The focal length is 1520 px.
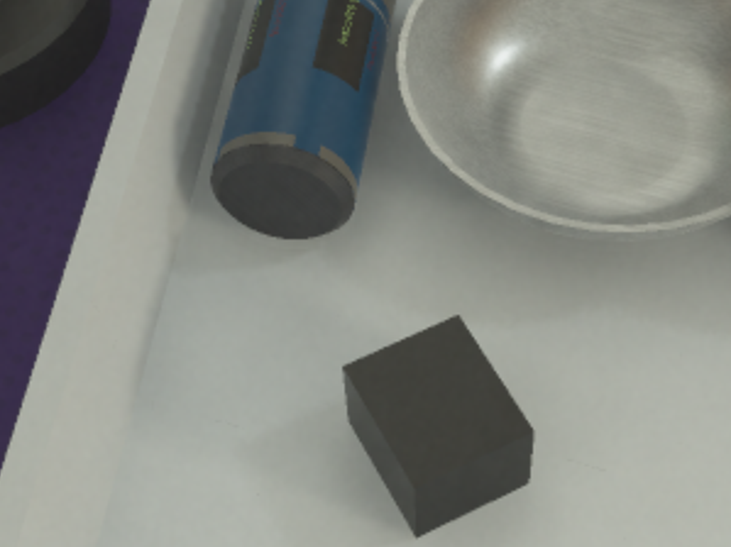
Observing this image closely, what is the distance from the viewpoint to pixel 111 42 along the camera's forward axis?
64.3 centimetres

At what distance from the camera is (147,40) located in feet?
1.769

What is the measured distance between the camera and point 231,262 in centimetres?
57.2

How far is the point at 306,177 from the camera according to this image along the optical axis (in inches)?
21.22
